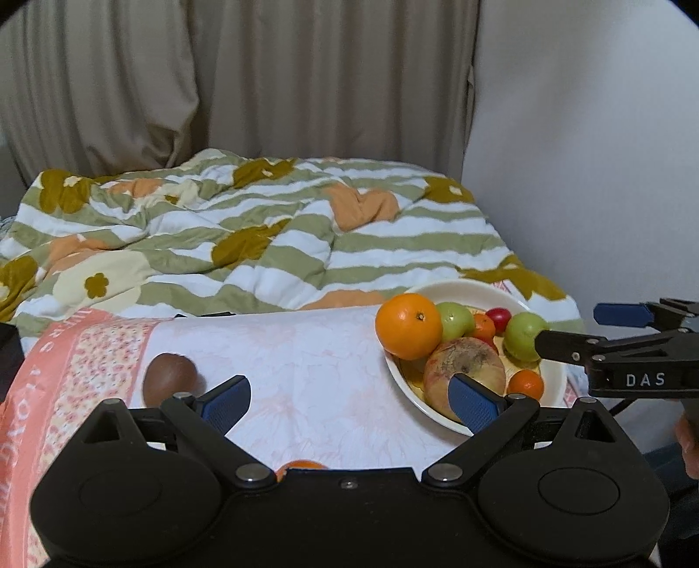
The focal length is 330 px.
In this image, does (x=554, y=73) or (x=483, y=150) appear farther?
(x=483, y=150)

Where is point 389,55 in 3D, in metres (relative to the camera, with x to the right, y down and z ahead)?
(0.157, -0.988, 1.007)

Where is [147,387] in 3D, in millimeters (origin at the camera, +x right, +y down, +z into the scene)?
(-180, 74, 244)

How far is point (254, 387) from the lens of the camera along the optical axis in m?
0.291

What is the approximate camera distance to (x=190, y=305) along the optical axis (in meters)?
0.596

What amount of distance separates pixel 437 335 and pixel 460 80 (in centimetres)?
125.4

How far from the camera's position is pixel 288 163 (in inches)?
44.41

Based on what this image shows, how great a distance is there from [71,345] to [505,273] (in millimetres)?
728

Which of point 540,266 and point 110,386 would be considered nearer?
point 110,386

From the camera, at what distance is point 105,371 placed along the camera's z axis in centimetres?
27.8

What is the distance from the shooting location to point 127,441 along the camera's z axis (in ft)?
0.215

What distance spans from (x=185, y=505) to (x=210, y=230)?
82.4cm

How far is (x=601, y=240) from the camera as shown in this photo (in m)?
0.631

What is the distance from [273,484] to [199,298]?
630 mm

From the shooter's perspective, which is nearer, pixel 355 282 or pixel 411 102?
pixel 355 282

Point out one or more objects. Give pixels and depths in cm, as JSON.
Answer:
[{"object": "cloth", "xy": [305, 358], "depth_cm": 32.0}, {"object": "kiwi", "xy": [169, 378], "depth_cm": 24.9}]

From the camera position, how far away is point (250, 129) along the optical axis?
1.189m

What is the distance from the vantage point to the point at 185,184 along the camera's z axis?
93.3cm
